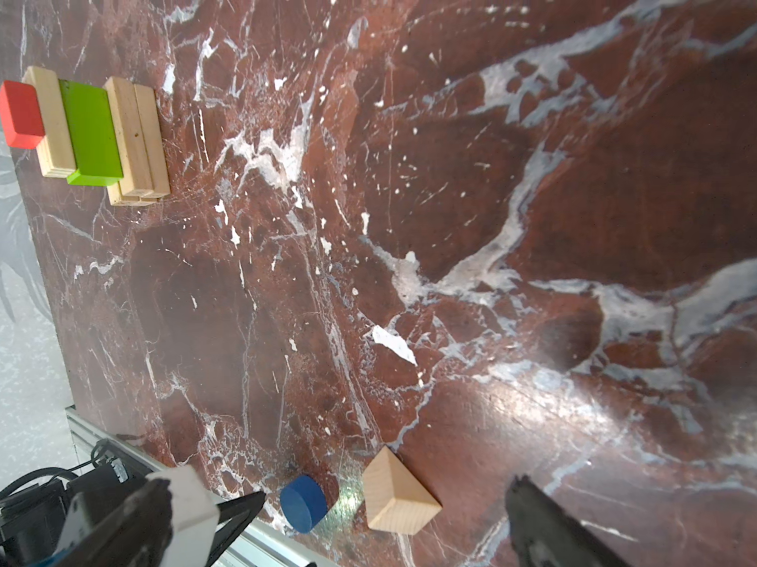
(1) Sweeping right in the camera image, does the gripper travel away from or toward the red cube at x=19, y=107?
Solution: Away from.
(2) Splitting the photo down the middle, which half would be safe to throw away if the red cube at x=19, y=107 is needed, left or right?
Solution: Right.
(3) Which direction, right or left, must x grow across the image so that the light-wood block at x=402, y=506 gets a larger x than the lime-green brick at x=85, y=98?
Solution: Right.
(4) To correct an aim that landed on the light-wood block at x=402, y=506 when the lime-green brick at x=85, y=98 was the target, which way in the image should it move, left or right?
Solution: Left.
